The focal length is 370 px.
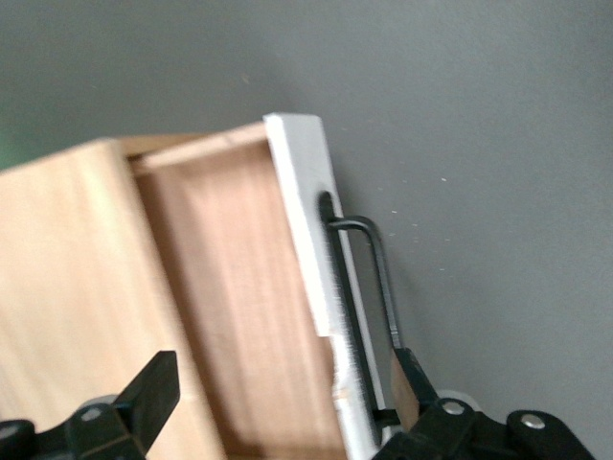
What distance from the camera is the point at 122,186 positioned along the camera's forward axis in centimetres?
24.0

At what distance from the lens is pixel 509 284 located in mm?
375

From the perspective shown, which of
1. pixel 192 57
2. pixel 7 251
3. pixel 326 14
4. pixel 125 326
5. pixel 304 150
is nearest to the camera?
pixel 304 150

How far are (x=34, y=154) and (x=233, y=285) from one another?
428 millimetres

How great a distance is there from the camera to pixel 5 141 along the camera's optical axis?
1.817 ft

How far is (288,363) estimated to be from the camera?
0.34 metres

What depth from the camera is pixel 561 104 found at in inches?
12.64

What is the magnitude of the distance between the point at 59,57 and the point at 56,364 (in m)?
0.40

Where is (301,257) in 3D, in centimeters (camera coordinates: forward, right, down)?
(22.7, -0.5, 1.4)

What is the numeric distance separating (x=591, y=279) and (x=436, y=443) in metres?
0.35

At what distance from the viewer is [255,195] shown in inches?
11.90

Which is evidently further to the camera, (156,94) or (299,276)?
(156,94)

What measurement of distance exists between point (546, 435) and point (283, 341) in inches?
10.15

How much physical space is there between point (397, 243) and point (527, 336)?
16.3 cm

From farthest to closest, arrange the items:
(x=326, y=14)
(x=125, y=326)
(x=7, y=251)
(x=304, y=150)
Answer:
(x=326, y=14), (x=7, y=251), (x=125, y=326), (x=304, y=150)

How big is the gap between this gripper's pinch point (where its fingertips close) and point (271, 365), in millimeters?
191

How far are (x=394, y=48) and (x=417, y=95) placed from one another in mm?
49

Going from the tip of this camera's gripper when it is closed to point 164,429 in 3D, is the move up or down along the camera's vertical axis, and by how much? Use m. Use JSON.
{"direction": "down", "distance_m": 0.091}

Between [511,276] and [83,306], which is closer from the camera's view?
[83,306]

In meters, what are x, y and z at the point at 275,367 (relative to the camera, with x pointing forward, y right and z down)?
(0.342, -0.032, 0.123)

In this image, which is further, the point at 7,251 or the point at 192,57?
the point at 192,57

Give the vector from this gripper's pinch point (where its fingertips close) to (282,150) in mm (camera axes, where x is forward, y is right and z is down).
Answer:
(51, -6, -110)

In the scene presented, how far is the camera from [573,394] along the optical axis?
0.38 metres

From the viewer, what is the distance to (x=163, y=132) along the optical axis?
0.46m

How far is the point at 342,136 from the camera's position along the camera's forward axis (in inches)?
15.38

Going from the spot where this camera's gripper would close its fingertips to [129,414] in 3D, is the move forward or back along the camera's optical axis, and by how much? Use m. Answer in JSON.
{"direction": "back", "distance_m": 0.050}

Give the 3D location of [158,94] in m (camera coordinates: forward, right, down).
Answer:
(0.447, -0.183, -0.169)
